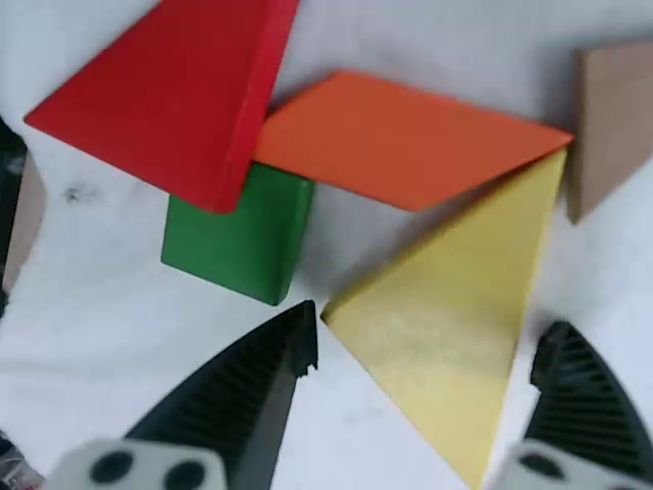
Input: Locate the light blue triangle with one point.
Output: I can't tell, because I don't see any light blue triangle.
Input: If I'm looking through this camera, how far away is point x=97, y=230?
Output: By my estimate, point x=97, y=230 is 132 millimetres from the camera.
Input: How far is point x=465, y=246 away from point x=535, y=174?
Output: The vector from point x=465, y=246 to point x=535, y=174 has a length of 21 millimetres.
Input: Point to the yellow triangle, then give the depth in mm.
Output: x=459, y=307, 109 millimetres
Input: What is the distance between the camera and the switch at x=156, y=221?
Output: There isn't a switch in this view.
